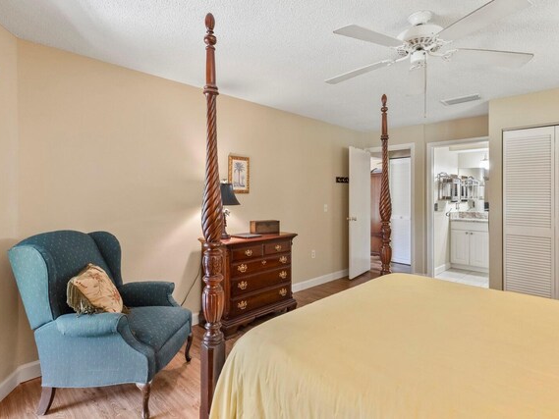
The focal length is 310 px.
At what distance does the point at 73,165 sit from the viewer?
251 centimetres

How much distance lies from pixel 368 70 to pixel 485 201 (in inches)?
202

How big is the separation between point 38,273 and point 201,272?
1584 mm

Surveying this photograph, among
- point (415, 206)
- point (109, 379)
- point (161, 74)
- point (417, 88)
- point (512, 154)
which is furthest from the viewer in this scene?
point (415, 206)

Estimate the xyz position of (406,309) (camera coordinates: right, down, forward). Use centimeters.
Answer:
(67, 53, 162)

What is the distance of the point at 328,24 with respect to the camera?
2010 millimetres

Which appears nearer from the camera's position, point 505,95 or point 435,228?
point 505,95

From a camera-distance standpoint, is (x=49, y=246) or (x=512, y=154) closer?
(x=49, y=246)

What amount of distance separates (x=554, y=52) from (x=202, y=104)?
10.1 feet

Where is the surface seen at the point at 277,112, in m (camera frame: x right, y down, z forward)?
(-0.02, -1.25, 4.04)

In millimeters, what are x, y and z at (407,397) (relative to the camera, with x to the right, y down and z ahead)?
(386, 569, 930)

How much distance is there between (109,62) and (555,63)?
148 inches

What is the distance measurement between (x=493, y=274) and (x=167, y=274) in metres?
3.67

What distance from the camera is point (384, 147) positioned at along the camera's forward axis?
2.65 m

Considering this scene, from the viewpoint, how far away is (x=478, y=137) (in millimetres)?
4155

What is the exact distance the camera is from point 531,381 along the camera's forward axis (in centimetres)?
98

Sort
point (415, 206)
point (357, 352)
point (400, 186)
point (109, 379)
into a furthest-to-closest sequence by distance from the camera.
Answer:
point (400, 186) → point (415, 206) → point (109, 379) → point (357, 352)

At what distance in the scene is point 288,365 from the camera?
1.17 metres

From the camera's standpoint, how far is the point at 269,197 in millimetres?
3947

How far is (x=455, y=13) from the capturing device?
1884mm

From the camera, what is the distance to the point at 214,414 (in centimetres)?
134

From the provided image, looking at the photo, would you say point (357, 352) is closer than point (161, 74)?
Yes

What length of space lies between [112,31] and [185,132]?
1103 mm
